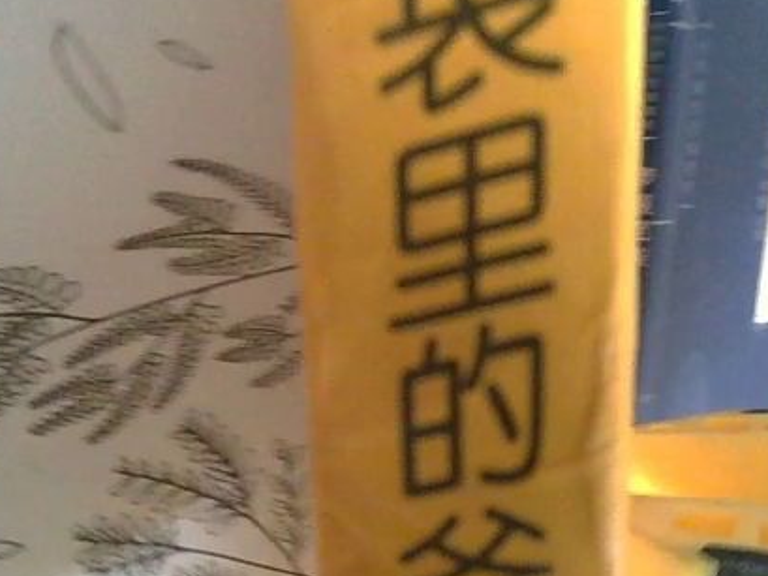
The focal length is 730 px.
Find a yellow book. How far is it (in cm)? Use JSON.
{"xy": [455, 274], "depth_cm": 4.5}
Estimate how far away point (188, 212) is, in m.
0.10
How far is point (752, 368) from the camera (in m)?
0.27
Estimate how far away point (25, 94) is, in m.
0.08
